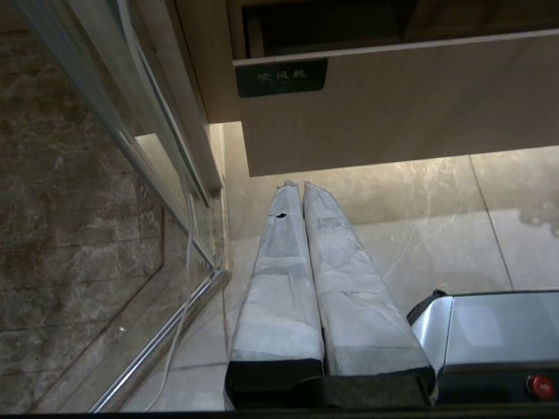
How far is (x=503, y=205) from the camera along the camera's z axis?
0.797 meters

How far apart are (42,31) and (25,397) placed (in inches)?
24.05

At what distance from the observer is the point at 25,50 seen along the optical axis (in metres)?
0.819

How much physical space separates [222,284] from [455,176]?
545 mm

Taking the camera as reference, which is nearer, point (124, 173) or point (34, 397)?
point (34, 397)

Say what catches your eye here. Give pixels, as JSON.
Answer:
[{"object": "glass partition", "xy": [127, 116]}]

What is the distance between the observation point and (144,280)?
654mm

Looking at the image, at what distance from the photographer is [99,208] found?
699 millimetres

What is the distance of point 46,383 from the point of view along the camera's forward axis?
0.570m

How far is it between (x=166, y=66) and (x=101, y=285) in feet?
1.364

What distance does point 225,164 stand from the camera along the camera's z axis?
0.801m

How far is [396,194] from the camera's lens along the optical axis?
798 millimetres

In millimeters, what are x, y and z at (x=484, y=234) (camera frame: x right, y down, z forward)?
(411, 51, 770)

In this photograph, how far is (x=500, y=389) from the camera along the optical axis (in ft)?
1.524

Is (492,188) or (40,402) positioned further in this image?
(492,188)

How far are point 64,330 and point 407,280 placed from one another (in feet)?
2.048

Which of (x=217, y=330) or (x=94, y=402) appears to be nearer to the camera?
(x=94, y=402)

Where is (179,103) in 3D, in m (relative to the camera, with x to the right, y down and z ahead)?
(-0.135, -0.138, 0.484)
